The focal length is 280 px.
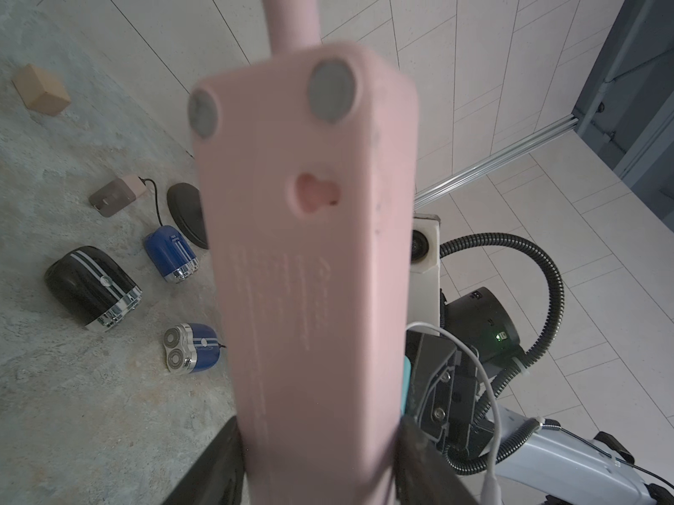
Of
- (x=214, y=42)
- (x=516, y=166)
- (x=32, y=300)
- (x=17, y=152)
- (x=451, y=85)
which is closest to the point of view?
(x=32, y=300)

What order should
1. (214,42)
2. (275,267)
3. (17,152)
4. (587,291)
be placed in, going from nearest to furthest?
(275,267)
(17,152)
(214,42)
(587,291)

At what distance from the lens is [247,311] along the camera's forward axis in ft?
0.213

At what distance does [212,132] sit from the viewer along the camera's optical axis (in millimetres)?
57

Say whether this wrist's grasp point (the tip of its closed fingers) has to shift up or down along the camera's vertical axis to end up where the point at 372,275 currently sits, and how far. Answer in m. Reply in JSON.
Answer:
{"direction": "up", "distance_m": 0.050}

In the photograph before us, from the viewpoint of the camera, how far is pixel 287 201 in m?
0.056

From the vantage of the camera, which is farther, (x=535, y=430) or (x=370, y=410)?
(x=535, y=430)

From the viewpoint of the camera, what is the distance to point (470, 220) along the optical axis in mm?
919

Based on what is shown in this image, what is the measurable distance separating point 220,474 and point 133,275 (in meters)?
0.304

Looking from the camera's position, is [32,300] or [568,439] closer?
[32,300]

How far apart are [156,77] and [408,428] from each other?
0.610 metres

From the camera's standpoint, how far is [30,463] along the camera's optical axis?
166mm

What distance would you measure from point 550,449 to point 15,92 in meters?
0.612

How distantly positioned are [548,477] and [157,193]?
558mm

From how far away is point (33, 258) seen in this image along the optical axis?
0.708ft

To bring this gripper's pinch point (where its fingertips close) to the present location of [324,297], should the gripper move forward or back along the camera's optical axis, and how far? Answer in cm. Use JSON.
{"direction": "back", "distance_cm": 3.4}

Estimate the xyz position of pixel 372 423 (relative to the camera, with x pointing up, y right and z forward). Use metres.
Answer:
(-0.038, 0.008, 0.065)

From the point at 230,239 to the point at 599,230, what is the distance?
3.375 feet

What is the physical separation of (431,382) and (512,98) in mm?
857

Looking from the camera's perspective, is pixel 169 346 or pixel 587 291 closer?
pixel 169 346

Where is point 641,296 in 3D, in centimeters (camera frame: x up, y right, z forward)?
(-9.8, 72.6, 71.4)

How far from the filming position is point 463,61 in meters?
0.645

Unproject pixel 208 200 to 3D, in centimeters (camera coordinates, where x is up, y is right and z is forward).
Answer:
(1.1, -2.9, 6.1)

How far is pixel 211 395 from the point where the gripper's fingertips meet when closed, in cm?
30.3

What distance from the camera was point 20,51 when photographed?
0.920 ft

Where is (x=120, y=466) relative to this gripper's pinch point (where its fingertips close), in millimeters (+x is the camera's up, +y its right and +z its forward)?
(-108, -171, 119)

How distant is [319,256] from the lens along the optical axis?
57 millimetres
